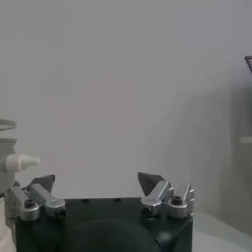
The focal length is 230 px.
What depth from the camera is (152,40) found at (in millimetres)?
708

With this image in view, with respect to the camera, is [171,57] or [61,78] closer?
[61,78]

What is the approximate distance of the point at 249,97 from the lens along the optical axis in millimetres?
771

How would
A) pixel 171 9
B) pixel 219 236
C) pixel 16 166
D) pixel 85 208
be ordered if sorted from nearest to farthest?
pixel 85 208 < pixel 16 166 < pixel 219 236 < pixel 171 9

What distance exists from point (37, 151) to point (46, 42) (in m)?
0.321

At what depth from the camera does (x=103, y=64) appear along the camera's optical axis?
0.671 m

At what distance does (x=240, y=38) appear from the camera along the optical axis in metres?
0.775

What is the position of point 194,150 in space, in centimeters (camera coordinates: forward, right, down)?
(72.2, 20.3, 7.6)

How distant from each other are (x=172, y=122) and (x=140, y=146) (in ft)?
0.394

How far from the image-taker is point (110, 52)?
67.7cm

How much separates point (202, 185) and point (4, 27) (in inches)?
29.65

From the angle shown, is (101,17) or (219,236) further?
(101,17)

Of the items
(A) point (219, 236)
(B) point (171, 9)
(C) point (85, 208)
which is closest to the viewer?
(C) point (85, 208)

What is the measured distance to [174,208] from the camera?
0.156 meters

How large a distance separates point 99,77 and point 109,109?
102 mm

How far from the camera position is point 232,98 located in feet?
2.489

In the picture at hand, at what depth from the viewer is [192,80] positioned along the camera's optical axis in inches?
28.84

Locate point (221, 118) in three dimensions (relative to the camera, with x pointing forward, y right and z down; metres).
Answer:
(0.747, 0.290, -0.022)

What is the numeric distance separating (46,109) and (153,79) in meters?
0.331

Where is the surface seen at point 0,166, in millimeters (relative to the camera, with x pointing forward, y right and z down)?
(265, -159, 52)

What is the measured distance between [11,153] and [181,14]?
66.7 cm

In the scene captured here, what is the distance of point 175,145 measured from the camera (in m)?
0.711

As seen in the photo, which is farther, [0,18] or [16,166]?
[0,18]
